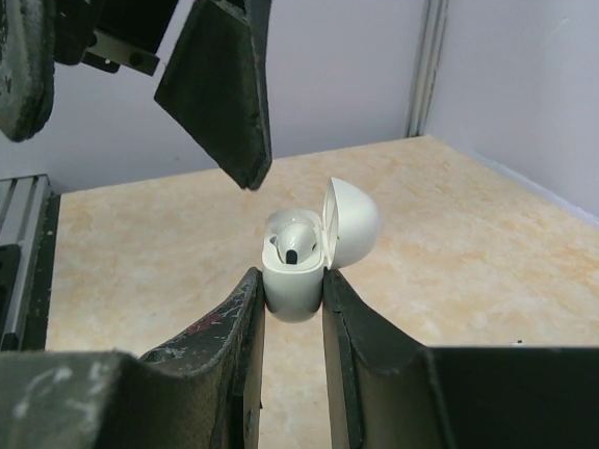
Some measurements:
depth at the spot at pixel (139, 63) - 173 millimeters
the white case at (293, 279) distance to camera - 125 millimeters
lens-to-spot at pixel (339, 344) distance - 91 millimeters
